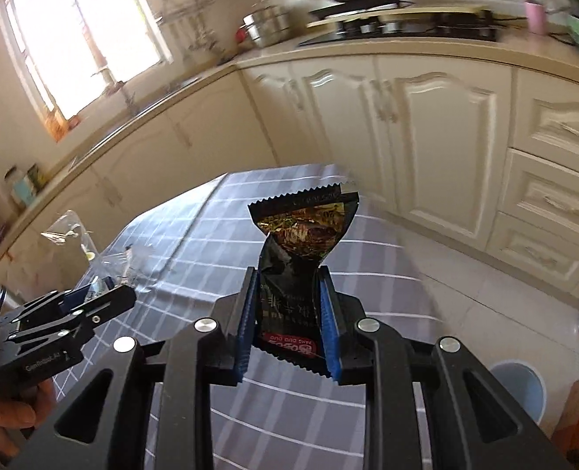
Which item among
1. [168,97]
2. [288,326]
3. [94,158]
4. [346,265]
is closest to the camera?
[288,326]

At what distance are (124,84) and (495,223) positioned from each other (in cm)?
187.8

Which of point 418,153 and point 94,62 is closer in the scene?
point 418,153

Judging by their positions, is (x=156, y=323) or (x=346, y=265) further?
(x=156, y=323)

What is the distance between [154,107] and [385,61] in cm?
98.5

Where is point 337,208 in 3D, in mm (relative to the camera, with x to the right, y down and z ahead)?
(23, -13, 128)

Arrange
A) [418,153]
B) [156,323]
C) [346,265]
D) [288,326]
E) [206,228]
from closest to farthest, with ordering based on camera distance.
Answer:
1. [288,326]
2. [346,265]
3. [156,323]
4. [206,228]
5. [418,153]

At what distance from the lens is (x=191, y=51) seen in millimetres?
1423

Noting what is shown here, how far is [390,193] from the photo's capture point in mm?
1024

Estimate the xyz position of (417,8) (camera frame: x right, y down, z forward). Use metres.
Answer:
(0.366, -0.619, 0.494)

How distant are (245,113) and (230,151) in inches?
8.52

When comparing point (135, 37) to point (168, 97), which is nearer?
point (168, 97)

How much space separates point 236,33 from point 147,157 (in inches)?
45.43

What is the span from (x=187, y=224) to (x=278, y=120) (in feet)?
3.38

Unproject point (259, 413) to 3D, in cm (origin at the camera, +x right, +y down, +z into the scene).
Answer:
(-2.3, 14.3, 18.0)

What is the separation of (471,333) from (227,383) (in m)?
0.96

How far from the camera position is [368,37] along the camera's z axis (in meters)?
0.65

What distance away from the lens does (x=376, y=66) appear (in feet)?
2.12

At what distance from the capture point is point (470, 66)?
0.43 meters

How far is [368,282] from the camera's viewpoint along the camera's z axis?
229 millimetres

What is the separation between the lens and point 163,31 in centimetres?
124.3

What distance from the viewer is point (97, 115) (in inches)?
48.91

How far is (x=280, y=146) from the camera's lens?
1.44 meters
